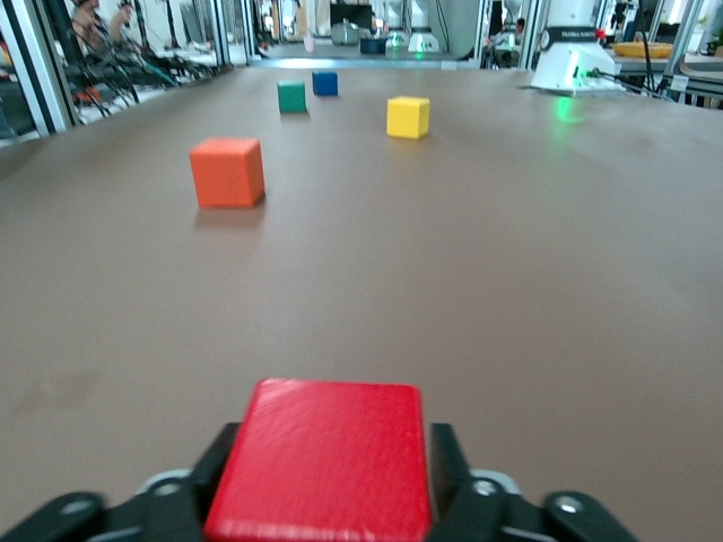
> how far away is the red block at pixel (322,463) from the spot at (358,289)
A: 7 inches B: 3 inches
A
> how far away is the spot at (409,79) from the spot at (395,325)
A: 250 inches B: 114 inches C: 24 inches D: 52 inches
D
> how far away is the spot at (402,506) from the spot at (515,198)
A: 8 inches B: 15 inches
B
